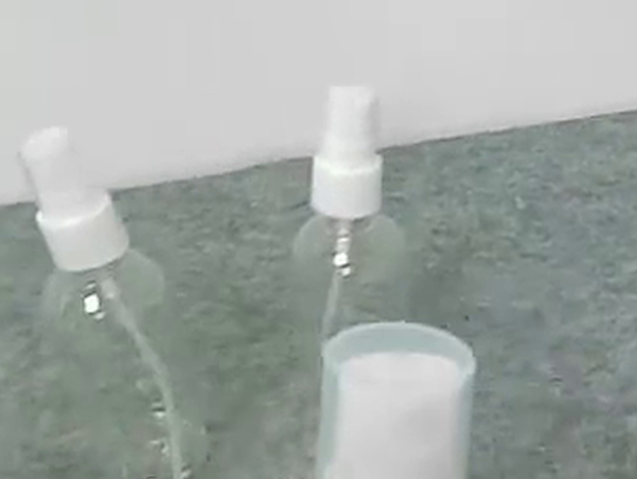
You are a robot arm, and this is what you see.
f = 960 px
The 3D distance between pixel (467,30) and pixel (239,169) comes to 13 centimetres.
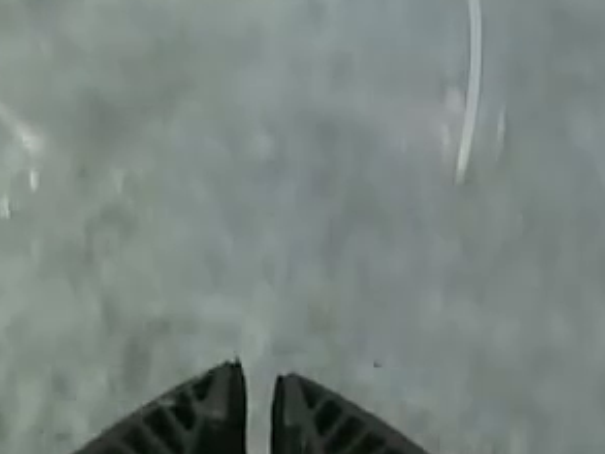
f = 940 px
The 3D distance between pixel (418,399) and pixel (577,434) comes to 4 centimetres.
